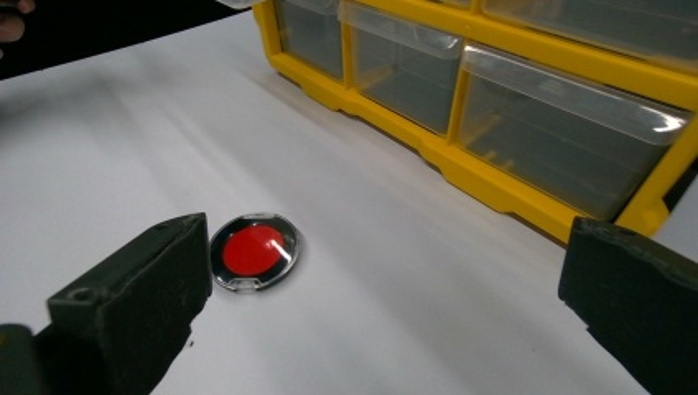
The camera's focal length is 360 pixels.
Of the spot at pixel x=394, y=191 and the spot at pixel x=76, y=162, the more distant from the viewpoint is the spot at pixel x=76, y=162.
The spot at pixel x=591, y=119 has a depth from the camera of 182 millimeters.
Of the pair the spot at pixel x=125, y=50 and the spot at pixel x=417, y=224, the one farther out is the spot at pixel x=125, y=50.
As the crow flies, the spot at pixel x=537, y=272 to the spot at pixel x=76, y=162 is 392 millimeters.
